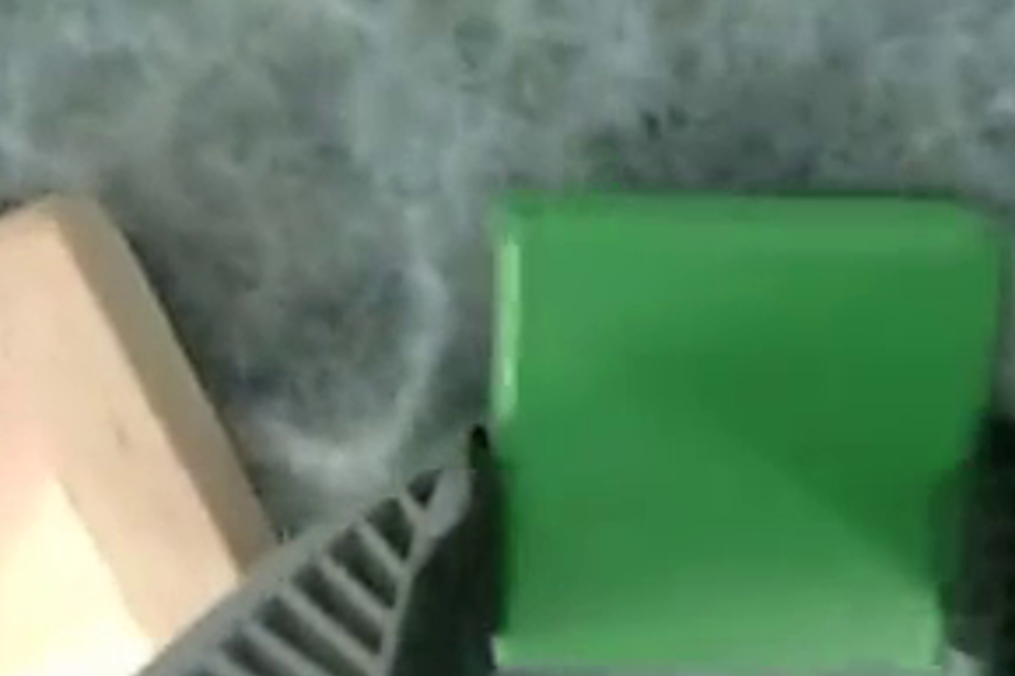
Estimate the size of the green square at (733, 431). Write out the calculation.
Physical size ~ 3.5 cm
Edges: (494, 428), (973, 435)
Size in pixels = sqrt((973 - 494)**2 + (435 - 428)**2) = 479 px
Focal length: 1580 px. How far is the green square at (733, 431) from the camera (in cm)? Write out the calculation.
Distance from the camera = focal length * physical size / size in pixels = 1580 * 3.5 / 479 = 11.5 cm
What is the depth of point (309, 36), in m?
0.115
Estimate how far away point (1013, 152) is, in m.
0.116
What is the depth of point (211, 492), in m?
0.116
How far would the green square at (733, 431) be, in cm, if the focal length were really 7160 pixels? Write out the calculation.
Distance from the camera = focal length * physical size / size in pixels = 7160 * 3.5 / 479 = 52.3 cm
